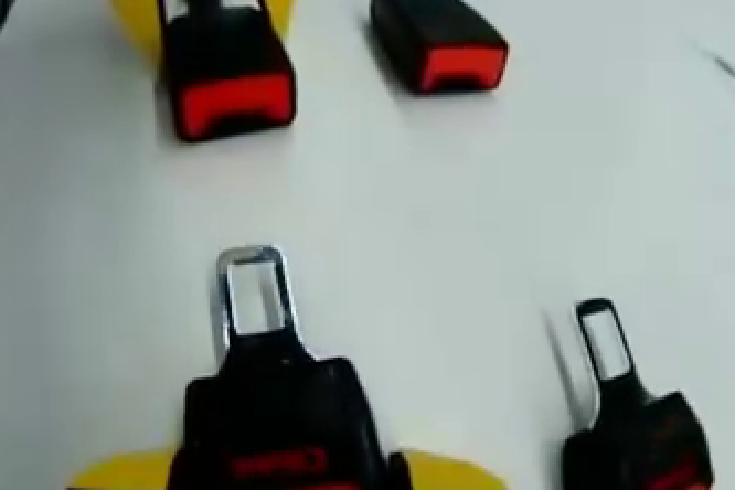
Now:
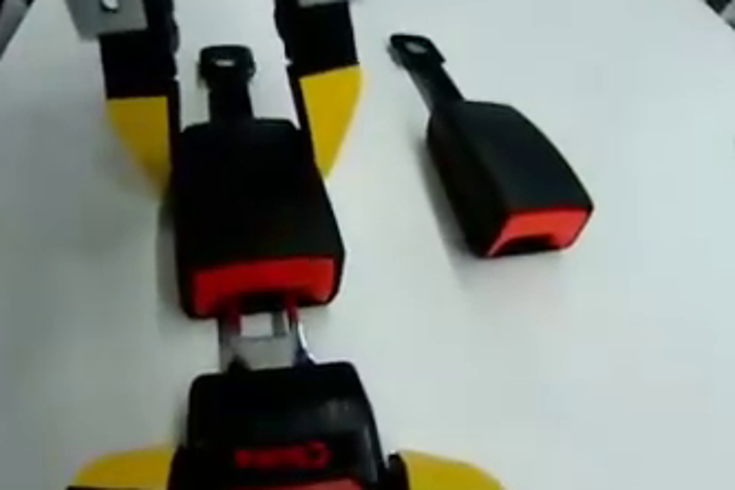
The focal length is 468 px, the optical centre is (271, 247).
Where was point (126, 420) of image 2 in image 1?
[128, 221]
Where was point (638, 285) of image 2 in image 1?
[574, 125]
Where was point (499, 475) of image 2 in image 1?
[449, 252]
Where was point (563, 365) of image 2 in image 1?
[501, 174]
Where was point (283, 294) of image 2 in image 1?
[250, 116]
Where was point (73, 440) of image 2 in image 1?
[85, 243]
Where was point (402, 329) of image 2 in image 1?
[351, 144]
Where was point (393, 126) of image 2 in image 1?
[344, 16]
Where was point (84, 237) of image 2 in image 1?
[93, 106]
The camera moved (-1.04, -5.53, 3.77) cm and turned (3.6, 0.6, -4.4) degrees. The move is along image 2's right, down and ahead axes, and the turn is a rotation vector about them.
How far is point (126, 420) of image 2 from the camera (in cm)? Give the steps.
In image 1: (128, 221)
Lens distortion: too large to triangulate
Depth by eye ≈ 13.0 cm
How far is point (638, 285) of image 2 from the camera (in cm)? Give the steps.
In image 1: (574, 125)
Lens distortion: too large to triangulate
Depth by eye ≈ 16.4 cm
